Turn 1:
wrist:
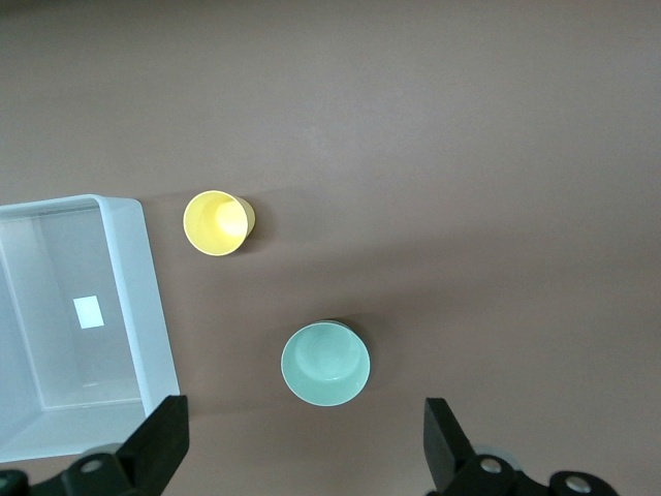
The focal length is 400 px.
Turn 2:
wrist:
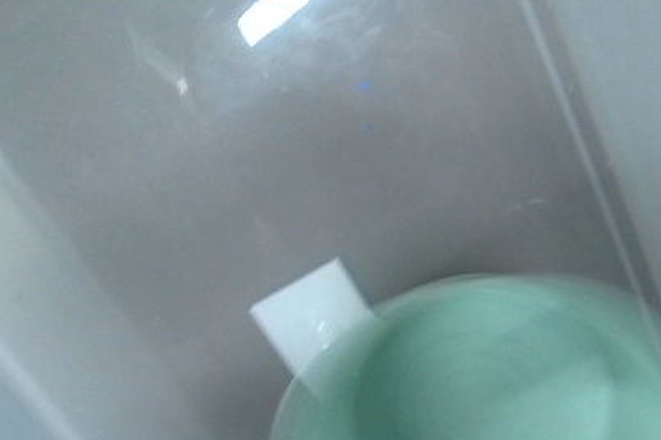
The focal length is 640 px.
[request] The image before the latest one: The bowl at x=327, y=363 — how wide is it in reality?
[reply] About 120 millimetres
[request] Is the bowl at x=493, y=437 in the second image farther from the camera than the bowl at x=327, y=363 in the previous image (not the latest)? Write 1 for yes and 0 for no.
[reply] 0
